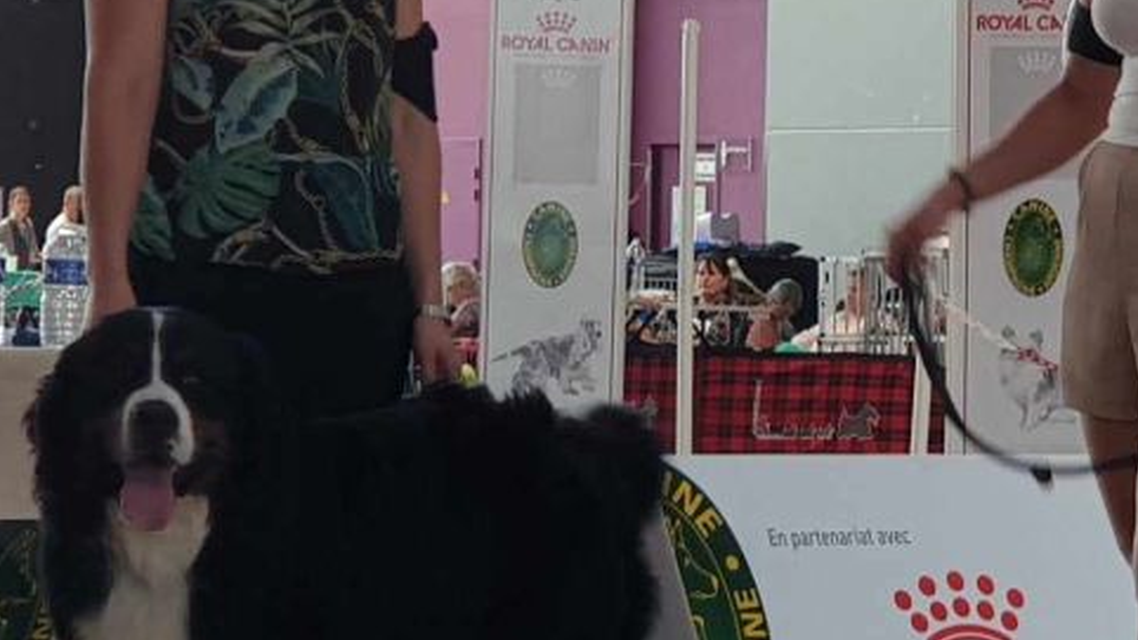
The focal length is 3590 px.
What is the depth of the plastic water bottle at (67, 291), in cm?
706.6
